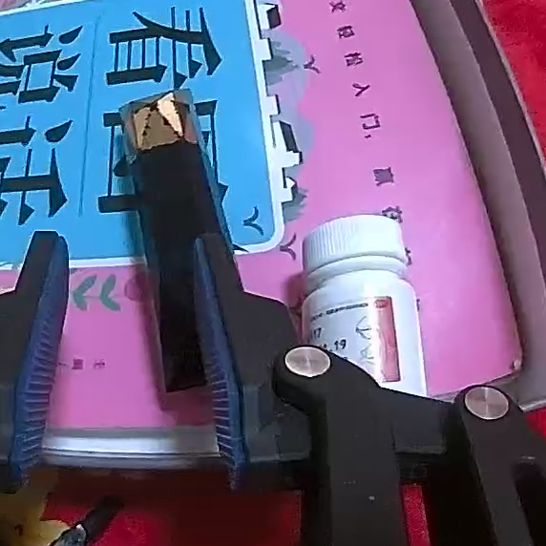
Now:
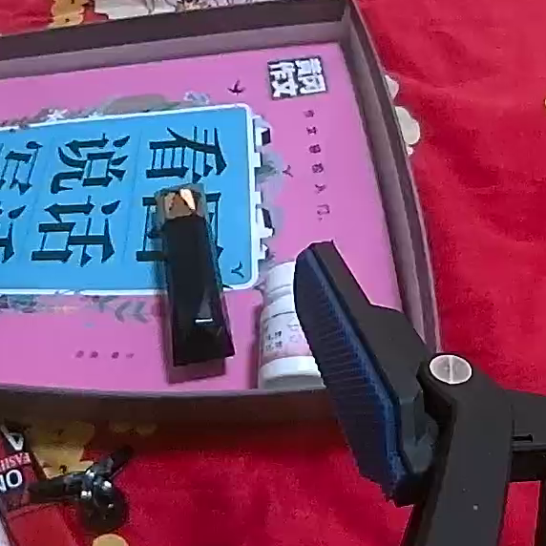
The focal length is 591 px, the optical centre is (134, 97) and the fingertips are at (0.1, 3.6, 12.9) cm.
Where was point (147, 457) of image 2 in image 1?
[138, 514]
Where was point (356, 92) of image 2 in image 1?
out of view
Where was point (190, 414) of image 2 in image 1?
[196, 451]
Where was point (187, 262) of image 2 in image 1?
[173, 212]
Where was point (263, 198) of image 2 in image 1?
[280, 105]
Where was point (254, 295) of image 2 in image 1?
[283, 261]
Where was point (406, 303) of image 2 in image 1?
[507, 262]
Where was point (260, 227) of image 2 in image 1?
[279, 151]
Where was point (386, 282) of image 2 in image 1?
[474, 231]
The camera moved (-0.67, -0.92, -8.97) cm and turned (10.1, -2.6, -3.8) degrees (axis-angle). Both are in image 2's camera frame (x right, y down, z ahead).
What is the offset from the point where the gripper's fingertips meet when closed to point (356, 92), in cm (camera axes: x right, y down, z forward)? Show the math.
Match in image 1: out of view, so can't triangulate
Depth by eye ≈ 30.0 cm
Right of the camera ≈ 11.9 cm
Down from the camera ≈ -0.3 cm
Offset = (right, down, depth) - fingertips = (11.9, -0.3, 30.0) - (0.1, 3.6, 12.9) = (11.8, -3.9, 17.1) cm
Between the fingers? no
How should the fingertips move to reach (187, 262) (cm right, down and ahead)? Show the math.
Match in image 1: (173, 212)
Lens distortion: small
Without the rotation = (173, 212) rotated by (-10.1, 2.6, 3.8) degrees = (191, 329)
Disparity in y = 329 - 262 = 67 px
Pixels from centre = 329 - 97 = 232 px
Depth = (focal length * move down - pixels from centre * move ahead) / disparity = (591 * (-0.92) - 232 * (-8.97)) / 67 = (-543.72 - (-2081.04)) / 67 = 1537.32 / 67 = 22.9 cm
Right of the camera ≈ 2.1 cm
Down from the camera ≈ 6.6 cm
Offset = (right, down, depth) - fingertips = (2.1, 6.6, 22.9) - (0.1, 3.6, 12.9) = (2.0, 3.0, 10.0) cm
Between the fingers? no
